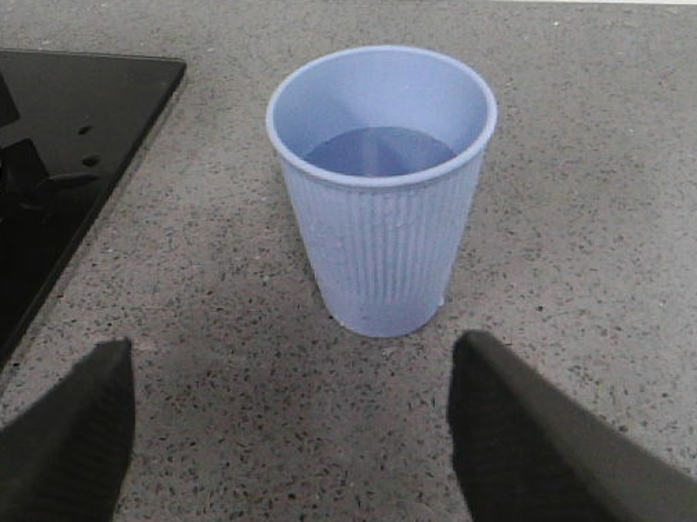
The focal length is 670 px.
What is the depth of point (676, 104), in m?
0.395
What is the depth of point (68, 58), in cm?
48.4
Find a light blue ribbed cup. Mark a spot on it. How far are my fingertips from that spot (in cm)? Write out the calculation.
Where the fingertips would meet: at (301, 384), depth ≈ 11.7 cm
Light blue ribbed cup: at (380, 235), depth ≈ 23.5 cm
Ahead = object depth - fingertip depth = 23.5 - 11.7 = 11.8 cm
Right of the fingertips ≈ 2.8 cm
Down from the fingertips ≈ -2.0 cm
Total distance = sqrt(ahead^2 + right^2 + down^2) = sqrt(11.8^2 + 2.8^2 + (-2.0)^2) = 12.3 cm
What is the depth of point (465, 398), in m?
0.107
